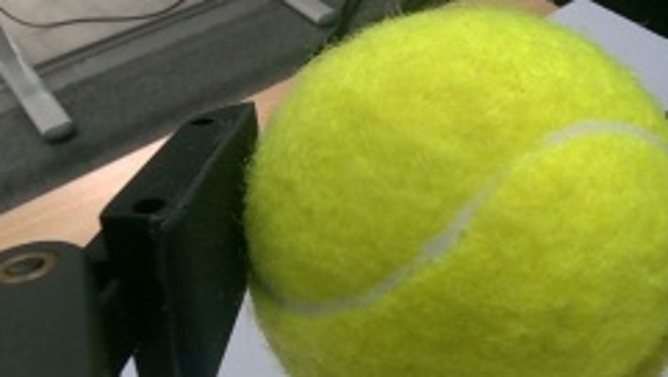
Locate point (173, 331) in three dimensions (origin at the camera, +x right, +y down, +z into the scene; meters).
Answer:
(-0.021, 0.019, 0.083)

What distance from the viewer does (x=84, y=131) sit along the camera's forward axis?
1.553m

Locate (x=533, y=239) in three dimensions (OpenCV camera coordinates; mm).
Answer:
(24, 6, 69)

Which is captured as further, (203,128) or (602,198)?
(203,128)

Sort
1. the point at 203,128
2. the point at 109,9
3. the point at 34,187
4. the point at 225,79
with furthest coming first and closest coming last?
the point at 109,9, the point at 225,79, the point at 34,187, the point at 203,128

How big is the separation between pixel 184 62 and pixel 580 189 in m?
1.772

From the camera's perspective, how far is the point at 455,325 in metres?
0.073

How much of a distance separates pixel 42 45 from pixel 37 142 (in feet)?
1.434

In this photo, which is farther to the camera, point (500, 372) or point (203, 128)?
point (203, 128)

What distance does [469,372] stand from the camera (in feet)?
0.244

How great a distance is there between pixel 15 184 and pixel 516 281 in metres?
1.541

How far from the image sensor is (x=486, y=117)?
0.238 feet

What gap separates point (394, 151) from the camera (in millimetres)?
75

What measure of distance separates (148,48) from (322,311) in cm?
184.5

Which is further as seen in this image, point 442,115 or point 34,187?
point 34,187

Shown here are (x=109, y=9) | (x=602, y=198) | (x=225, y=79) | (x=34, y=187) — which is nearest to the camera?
(x=602, y=198)

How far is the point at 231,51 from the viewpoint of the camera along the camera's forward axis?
5.838 ft

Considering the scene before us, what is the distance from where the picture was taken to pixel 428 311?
7.4 cm

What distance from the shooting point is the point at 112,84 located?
1686 millimetres

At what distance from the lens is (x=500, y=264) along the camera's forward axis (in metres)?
0.070

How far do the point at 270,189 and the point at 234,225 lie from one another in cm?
1.2

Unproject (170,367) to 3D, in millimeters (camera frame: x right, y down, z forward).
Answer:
(-22, 24, 85)

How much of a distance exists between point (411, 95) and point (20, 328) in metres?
0.051
